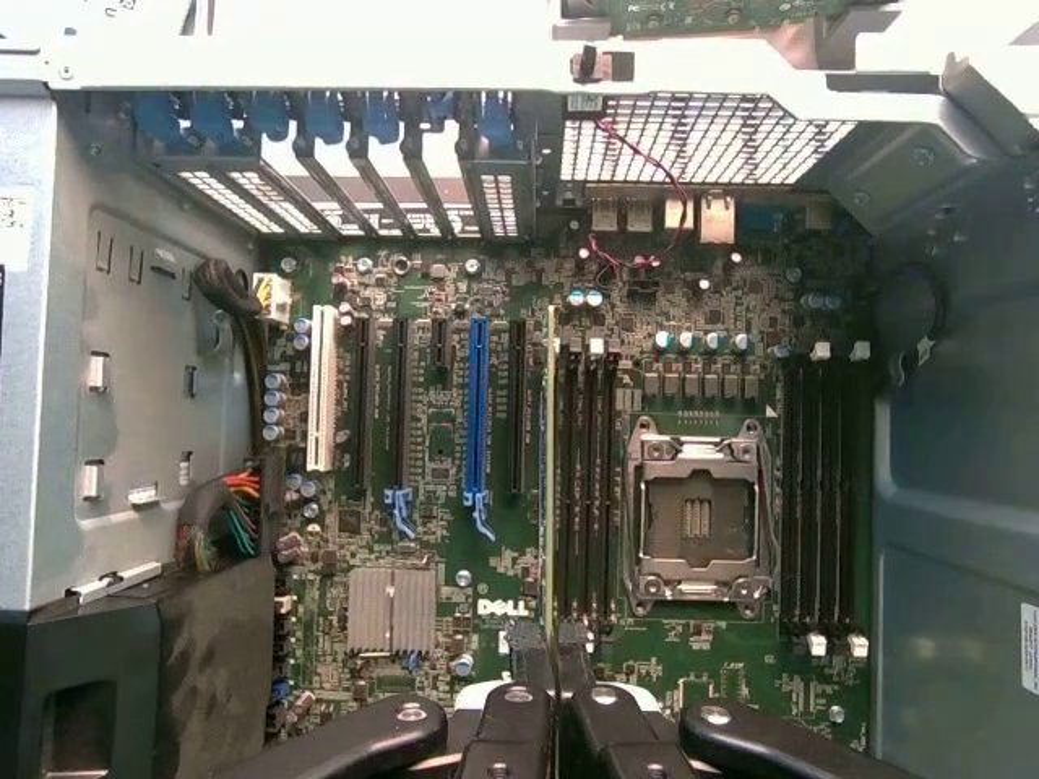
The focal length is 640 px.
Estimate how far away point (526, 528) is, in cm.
33.6
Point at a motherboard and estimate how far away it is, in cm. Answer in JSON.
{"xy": [702, 518], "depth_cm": 33.2}
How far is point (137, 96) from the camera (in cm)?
22.2
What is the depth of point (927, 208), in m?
0.251
